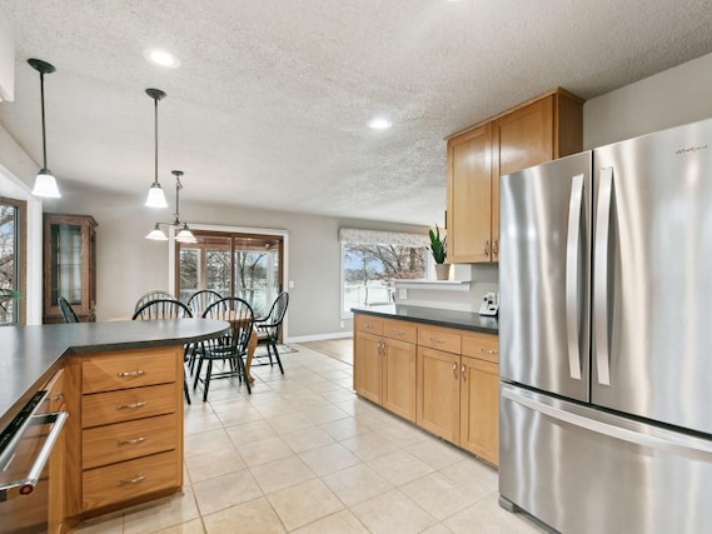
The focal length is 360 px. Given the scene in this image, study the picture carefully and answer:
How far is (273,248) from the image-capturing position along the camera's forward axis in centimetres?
640

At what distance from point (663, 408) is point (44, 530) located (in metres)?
2.29

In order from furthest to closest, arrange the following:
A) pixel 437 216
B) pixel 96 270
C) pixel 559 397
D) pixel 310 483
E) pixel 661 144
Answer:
1. pixel 437 216
2. pixel 96 270
3. pixel 310 483
4. pixel 559 397
5. pixel 661 144

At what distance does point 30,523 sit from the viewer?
111cm

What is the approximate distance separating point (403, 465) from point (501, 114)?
2.48 metres

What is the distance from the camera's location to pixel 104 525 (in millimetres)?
1730

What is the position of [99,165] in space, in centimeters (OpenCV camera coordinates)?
(-268, -106, 371)

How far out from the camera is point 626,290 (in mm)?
1480

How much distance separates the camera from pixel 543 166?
180 cm

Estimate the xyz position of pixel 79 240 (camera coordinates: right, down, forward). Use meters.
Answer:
(-3.30, -0.31, 4.23)

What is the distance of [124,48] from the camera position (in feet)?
5.84

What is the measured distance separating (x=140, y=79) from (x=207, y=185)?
2.58 metres

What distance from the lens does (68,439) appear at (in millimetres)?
1631

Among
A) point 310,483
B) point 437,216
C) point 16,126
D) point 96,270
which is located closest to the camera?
point 310,483

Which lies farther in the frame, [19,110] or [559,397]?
[19,110]

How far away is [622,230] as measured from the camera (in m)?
1.49

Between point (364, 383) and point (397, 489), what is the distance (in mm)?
1396

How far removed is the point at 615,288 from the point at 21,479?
6.90 ft

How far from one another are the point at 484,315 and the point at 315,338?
14.2ft

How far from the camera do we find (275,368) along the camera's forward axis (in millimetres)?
4739

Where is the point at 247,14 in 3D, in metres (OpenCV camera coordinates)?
(-0.47, -1.10, 1.56)

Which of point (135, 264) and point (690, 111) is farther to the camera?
point (135, 264)
